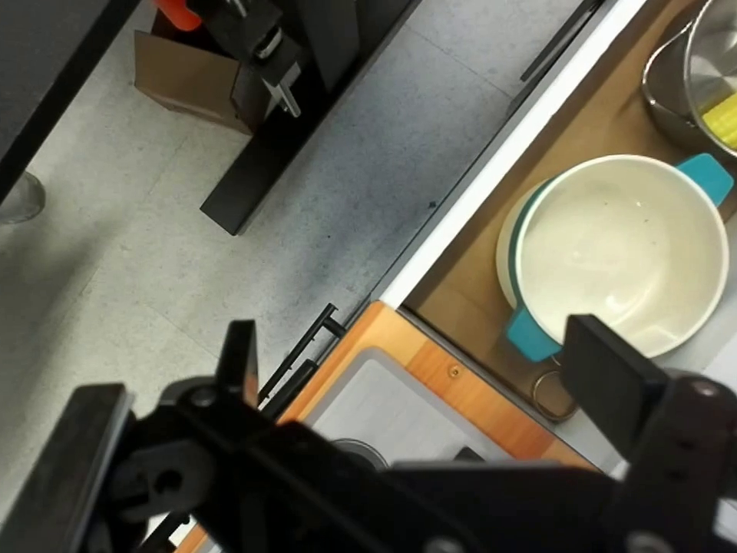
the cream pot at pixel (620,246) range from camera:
16 inches
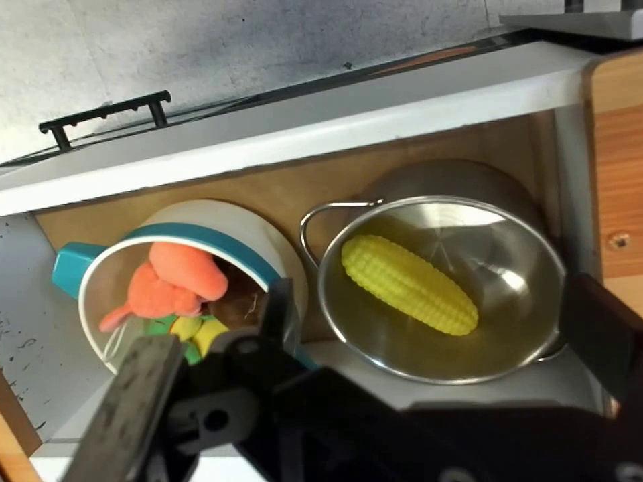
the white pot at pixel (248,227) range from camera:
11 inches
